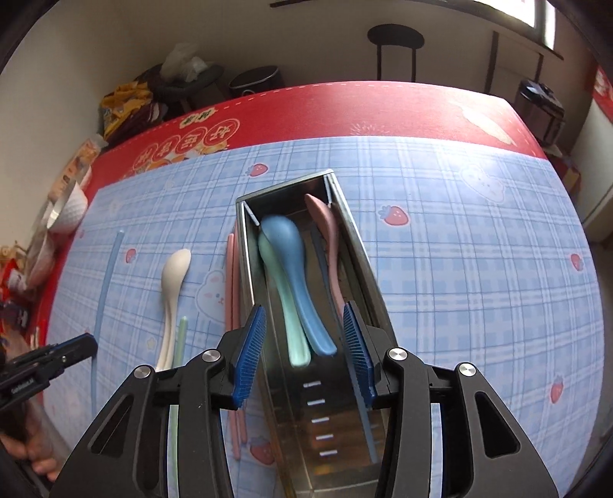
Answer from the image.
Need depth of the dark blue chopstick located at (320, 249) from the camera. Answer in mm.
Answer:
215 mm.
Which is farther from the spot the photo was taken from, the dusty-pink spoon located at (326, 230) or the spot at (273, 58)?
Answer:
It's the spot at (273, 58).
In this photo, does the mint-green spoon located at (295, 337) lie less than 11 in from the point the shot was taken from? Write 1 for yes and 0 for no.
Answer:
1
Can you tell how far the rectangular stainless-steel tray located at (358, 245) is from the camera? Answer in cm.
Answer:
Its depth is about 17.2 cm.
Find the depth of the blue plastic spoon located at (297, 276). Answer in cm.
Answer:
20.0 cm.
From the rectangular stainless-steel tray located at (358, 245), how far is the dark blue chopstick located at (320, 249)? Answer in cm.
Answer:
About 5.0 cm.
